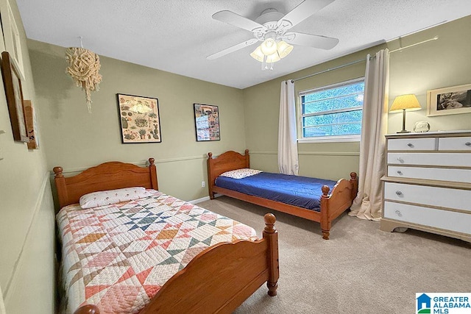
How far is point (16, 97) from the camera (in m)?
0.77
